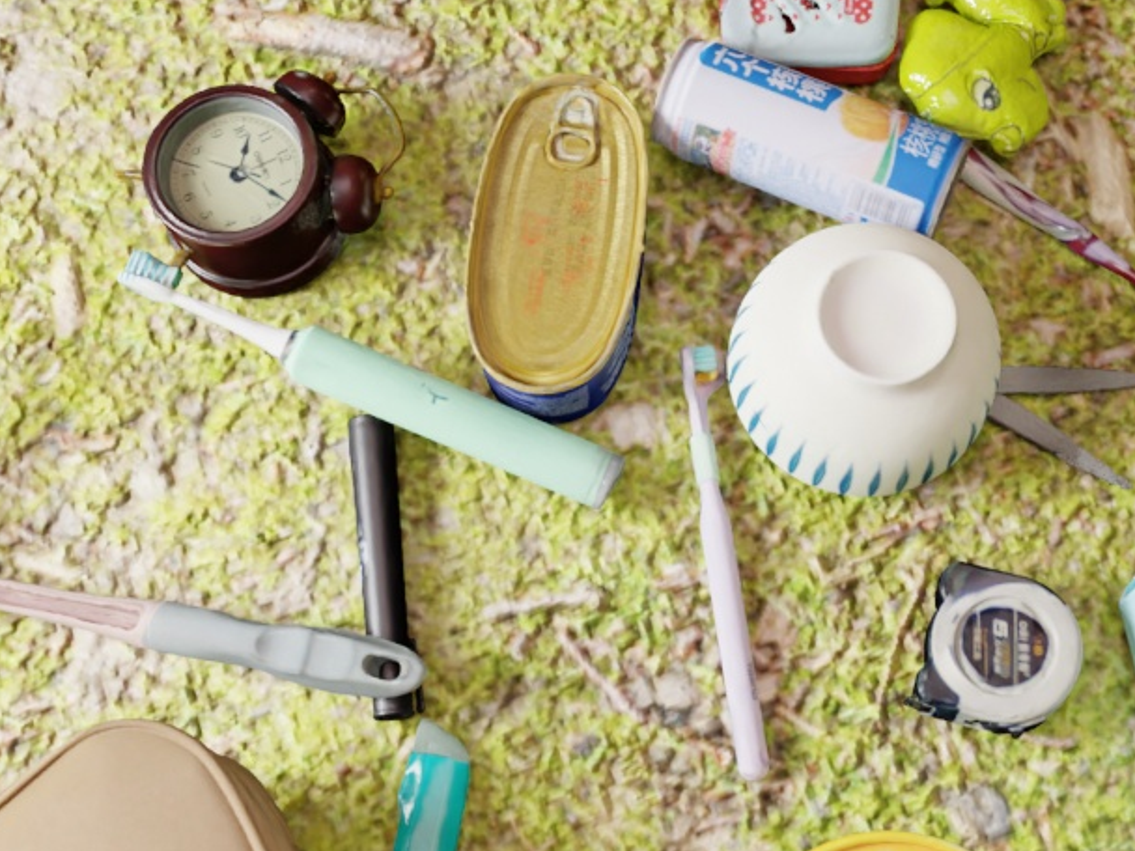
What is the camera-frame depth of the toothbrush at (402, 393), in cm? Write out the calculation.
Edge pixels: (121, 275), (613, 483)
Actual size across the line of sight ≈ 22.5 cm
Size in pixels = √((613 - 121)² + (483 - 275)²) = 534 px
Focal length ≈ 1710 px
Depth = focal length · actual size / size in pixels = 1710 · 22.5 / 534 = 72.1 cm
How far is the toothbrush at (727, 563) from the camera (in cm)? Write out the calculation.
Edge pixels: (697, 347), (751, 782)
Actual size across the line of sight ≈ 18.6 cm
Size in pixels = √((751 - 697)² + (782 - 347)²) = 438 px
Depth = focal length · actual size / size in pixels = 1710 · 18.6 / 438 = 72.6 cm
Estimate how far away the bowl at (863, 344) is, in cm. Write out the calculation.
Edge pixels: (725, 359), (1001, 359)
Actual size across the line of sight ≈ 11.5 cm
Size in pixels = 1001 - 725 = 276 px
Depth = focal length · actual size / size in pixels = 1710 · 11.5 / 276 = 71.2 cm
